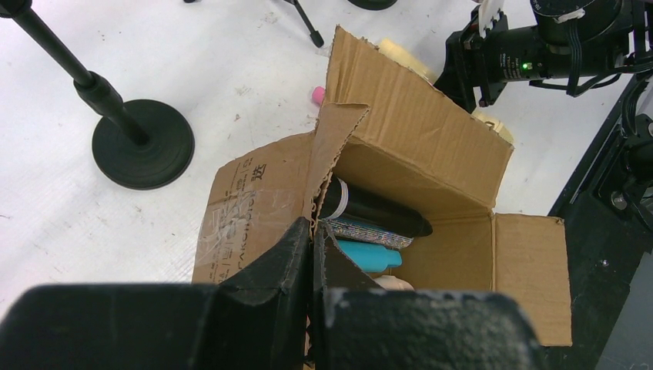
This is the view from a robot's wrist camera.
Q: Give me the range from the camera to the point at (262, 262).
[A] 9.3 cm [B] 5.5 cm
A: [A] 9.3 cm
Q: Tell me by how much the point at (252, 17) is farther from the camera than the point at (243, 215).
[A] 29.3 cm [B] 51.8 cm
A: [A] 29.3 cm
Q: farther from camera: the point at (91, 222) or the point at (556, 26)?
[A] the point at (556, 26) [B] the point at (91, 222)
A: [B] the point at (91, 222)
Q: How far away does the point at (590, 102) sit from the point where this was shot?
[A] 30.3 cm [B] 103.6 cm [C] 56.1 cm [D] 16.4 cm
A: [C] 56.1 cm
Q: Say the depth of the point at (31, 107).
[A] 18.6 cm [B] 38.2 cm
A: [B] 38.2 cm
